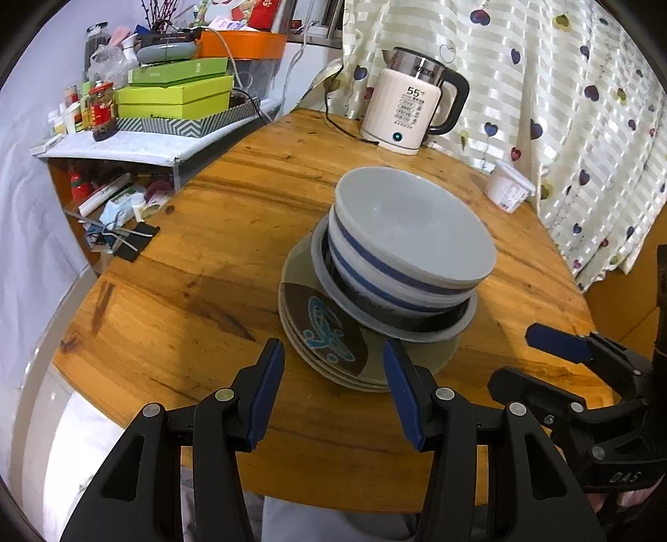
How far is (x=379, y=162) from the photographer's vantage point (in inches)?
16.85

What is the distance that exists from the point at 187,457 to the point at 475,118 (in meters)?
0.888

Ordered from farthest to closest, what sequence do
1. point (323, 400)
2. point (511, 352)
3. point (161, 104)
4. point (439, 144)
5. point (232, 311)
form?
point (439, 144), point (161, 104), point (511, 352), point (232, 311), point (323, 400)

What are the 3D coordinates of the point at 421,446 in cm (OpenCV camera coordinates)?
(2.8, 5.2, 6.4)

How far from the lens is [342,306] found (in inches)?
5.41

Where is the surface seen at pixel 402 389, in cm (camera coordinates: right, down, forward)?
(2.7, 4.2, 8.7)

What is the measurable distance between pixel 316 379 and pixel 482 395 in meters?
0.152

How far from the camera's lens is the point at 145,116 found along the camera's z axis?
344mm

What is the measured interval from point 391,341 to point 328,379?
0.078m

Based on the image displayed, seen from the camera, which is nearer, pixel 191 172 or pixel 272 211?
pixel 272 211

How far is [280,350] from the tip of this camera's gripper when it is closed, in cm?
3.1

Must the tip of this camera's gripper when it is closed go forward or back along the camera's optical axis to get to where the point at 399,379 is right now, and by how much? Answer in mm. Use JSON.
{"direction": "back", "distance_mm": 38}

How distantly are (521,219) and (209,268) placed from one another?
64.3 cm

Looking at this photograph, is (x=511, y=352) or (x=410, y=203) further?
(x=511, y=352)

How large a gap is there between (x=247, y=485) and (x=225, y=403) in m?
0.099

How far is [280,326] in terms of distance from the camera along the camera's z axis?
19.0 centimetres

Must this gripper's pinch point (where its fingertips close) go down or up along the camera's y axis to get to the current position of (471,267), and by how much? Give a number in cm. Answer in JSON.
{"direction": "up", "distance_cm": 4.1}

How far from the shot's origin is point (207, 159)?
0.427 meters

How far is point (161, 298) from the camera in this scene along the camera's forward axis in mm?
177

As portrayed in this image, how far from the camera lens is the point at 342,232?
0.131m

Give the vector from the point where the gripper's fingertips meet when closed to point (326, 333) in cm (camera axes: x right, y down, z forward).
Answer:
(-0.3, 0.0, 3.0)

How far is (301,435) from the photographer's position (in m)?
0.143

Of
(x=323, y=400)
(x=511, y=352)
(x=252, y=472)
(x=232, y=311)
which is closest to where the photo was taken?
(x=252, y=472)

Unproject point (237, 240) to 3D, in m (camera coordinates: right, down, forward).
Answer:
(-0.091, -0.038, 0.234)

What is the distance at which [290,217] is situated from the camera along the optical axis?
0.272 metres

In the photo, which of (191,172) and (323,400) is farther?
(191,172)

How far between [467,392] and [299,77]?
2.736ft
